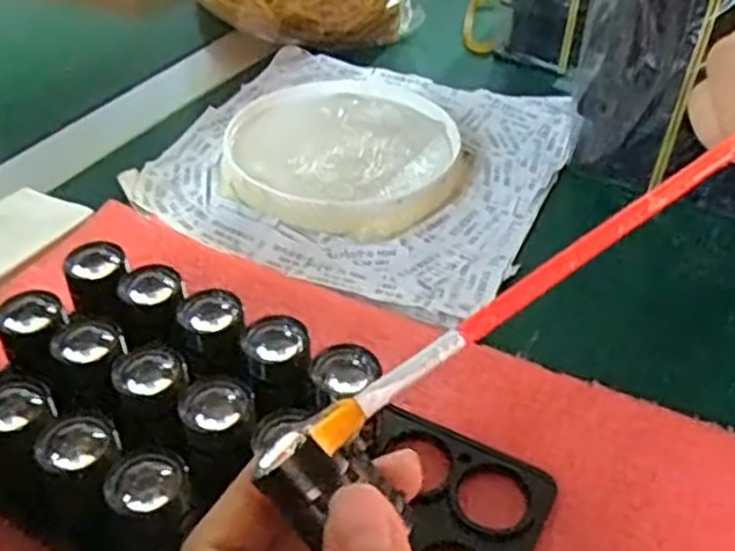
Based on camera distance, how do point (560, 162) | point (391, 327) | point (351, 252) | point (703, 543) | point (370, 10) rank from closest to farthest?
point (703, 543) → point (391, 327) → point (351, 252) → point (560, 162) → point (370, 10)

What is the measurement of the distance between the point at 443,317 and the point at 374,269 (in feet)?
0.14

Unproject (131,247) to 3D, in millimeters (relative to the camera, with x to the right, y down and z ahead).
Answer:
(-104, -12, 347)

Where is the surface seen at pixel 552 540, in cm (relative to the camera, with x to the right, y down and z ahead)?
(5.7, 8.2, 24.8)

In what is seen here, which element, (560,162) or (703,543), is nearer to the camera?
(703,543)

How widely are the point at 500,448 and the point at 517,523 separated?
2.9 cm

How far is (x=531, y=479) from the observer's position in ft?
0.86

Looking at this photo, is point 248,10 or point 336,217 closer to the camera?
point 336,217

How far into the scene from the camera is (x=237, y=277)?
1.105 ft

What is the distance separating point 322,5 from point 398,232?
0.646 ft

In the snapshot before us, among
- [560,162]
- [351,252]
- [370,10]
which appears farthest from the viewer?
[370,10]

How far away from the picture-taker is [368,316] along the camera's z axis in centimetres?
31.9

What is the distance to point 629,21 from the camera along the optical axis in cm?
35.0

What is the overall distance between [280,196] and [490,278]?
0.10 metres

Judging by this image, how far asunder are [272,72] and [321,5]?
0.171ft

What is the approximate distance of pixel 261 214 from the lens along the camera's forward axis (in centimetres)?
37.7

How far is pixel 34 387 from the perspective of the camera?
25.2 centimetres

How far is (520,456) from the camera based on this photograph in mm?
271

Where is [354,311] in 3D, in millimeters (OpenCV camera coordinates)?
(-5, 15, 321)

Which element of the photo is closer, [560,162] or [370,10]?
[560,162]

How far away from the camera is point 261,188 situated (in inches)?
14.64

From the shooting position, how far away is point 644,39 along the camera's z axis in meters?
0.35

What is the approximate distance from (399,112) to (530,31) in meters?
0.13
